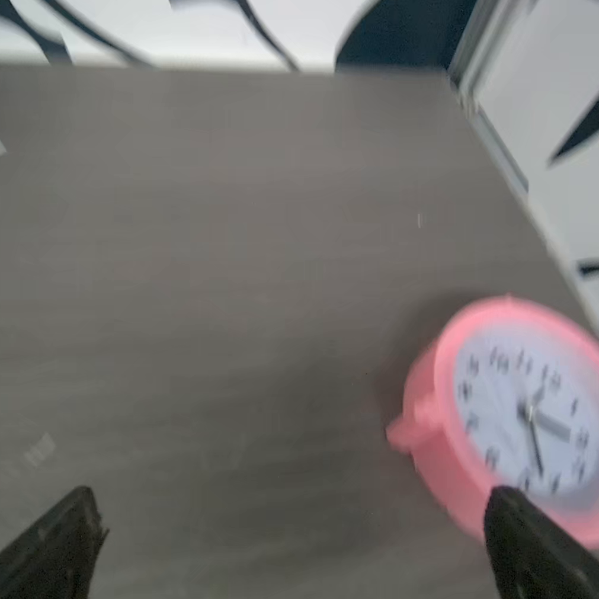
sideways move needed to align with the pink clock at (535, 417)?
right by 11.0 cm
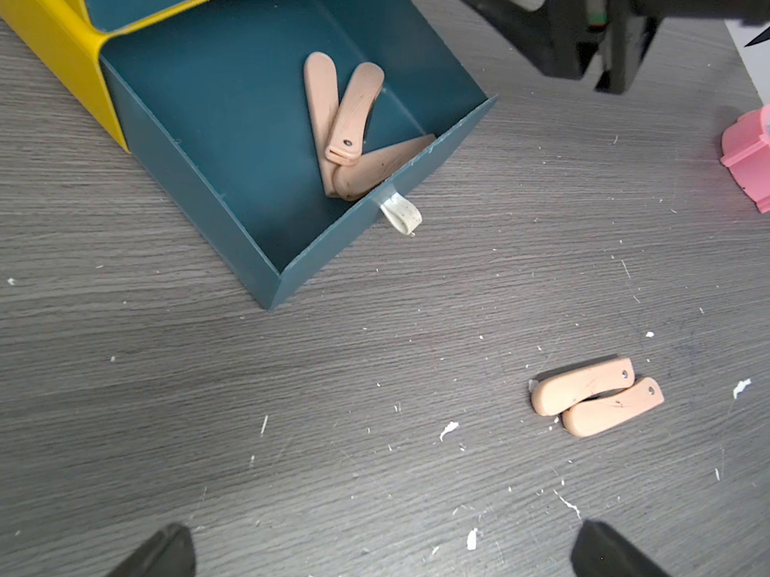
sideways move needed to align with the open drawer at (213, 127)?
left by 10.2 cm
